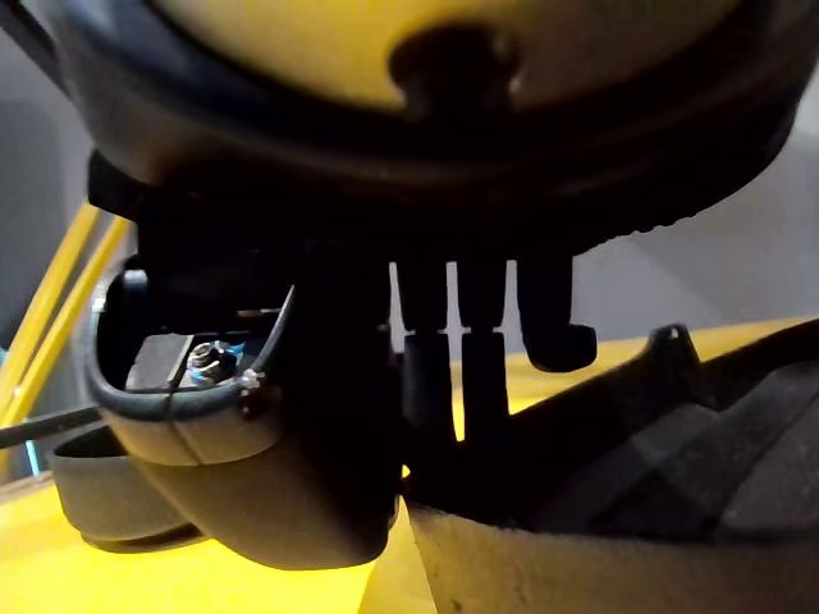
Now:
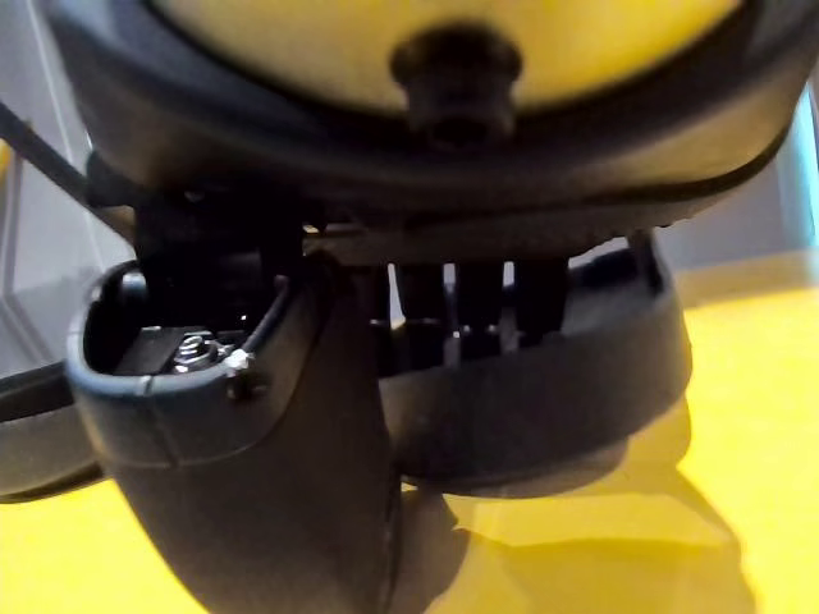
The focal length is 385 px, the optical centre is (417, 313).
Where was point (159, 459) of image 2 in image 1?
on the gripper
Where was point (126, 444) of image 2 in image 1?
on the gripper
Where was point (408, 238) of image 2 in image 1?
on the gripper
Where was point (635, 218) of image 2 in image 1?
on the gripper
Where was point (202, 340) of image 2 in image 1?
on the gripper
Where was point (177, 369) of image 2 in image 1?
on the gripper
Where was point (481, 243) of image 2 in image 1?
on the gripper
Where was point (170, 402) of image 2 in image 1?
on the gripper
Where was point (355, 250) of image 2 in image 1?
on the gripper
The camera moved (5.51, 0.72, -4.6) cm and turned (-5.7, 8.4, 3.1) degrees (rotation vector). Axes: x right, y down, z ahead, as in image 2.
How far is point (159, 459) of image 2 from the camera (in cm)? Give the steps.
Same point in image 1: it moves with the camera, so can't triangulate
Depth by eye ~ 5.0 cm
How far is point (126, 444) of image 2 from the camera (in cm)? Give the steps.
Same point in image 1: it moves with the camera, so can't triangulate
Depth by eye ~ 5.0 cm
